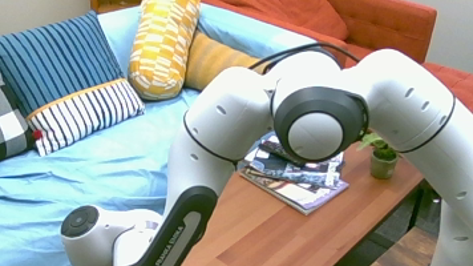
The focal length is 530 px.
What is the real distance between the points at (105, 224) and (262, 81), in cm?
35.3
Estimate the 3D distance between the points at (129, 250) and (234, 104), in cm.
30.4
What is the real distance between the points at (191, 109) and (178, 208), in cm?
14.7
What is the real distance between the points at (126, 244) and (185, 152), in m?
0.202
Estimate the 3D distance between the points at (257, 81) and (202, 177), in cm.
15.9
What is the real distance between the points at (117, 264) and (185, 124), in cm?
26.2
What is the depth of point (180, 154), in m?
0.787
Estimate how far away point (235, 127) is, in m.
0.749
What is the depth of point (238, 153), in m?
0.786
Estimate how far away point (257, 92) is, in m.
0.734
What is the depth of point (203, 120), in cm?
75.8
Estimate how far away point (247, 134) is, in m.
0.765
